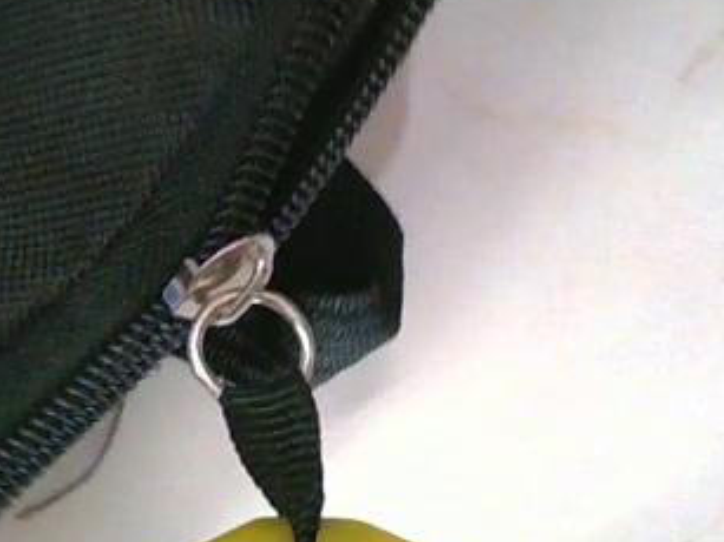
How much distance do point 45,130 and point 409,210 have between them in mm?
64

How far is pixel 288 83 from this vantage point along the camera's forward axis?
13.4cm

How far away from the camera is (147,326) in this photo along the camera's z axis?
5.38 inches

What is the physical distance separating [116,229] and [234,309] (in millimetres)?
25

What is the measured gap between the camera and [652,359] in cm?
17.4

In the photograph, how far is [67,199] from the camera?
14.0 centimetres

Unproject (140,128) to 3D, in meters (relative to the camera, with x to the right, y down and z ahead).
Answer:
(-0.034, -0.022, 0.141)

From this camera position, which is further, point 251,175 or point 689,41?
point 689,41

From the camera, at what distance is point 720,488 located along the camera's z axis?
0.582ft

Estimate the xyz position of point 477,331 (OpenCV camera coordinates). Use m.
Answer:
(0.020, 0.011, 0.169)

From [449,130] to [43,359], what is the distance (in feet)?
0.260

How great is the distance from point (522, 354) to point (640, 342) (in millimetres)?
22

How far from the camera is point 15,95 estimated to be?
0.138 metres

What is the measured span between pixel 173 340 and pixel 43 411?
0.94 inches

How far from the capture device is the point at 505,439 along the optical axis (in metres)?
0.171

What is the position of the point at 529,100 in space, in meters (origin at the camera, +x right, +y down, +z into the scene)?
(0.030, -0.031, 0.168)

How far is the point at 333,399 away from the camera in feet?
0.542

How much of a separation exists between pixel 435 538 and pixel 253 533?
8.8 cm

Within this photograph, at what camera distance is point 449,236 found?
0.548 feet
